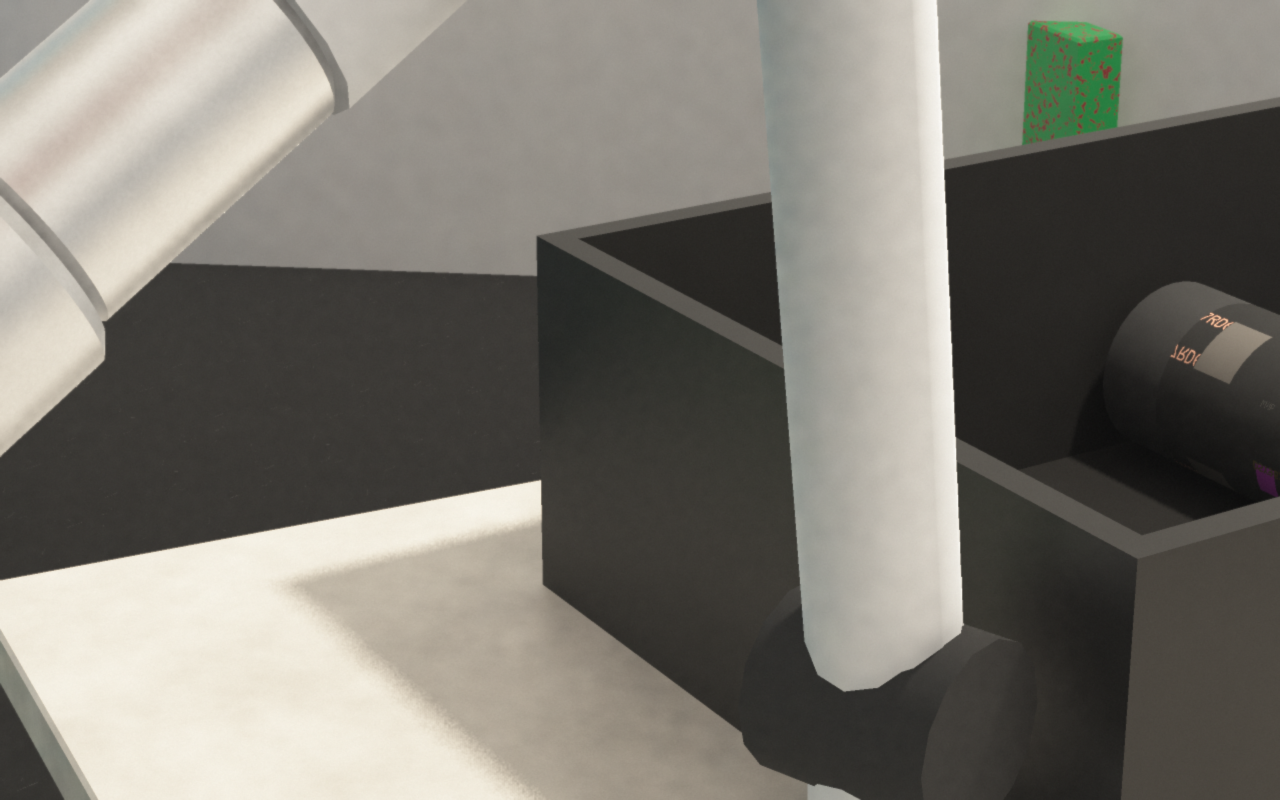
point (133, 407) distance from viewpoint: 3.4 meters.
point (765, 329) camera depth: 1.3 meters.
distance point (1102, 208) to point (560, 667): 0.4 meters.
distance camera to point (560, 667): 1.2 meters.
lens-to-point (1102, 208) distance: 1.4 meters.
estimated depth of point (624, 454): 1.2 meters.
